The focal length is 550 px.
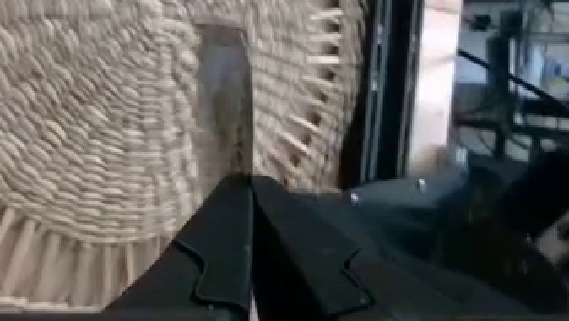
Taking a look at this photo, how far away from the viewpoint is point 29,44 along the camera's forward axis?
0.752 feet

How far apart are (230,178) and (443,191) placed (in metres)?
0.454

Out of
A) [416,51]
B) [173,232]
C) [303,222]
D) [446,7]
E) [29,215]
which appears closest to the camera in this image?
[303,222]

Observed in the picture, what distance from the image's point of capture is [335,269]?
0.071 metres

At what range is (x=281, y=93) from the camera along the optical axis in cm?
36.8

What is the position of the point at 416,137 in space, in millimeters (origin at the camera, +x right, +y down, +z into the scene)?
(114, -21, 507)

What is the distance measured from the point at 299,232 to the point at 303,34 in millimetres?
309

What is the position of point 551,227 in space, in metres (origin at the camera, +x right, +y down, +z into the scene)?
(0.081, 0.020, 0.185)

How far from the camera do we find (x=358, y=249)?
0.077 m

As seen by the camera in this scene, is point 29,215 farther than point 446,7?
No

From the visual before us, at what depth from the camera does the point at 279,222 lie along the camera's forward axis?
0.084 m

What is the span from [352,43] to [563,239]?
0.864 ft

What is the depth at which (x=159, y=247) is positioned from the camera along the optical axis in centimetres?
31.2

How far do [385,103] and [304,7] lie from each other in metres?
0.119

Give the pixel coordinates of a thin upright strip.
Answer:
(225,122)

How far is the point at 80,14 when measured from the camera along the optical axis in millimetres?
245

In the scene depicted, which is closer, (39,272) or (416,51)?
(39,272)

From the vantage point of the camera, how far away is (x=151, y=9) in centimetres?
27.6
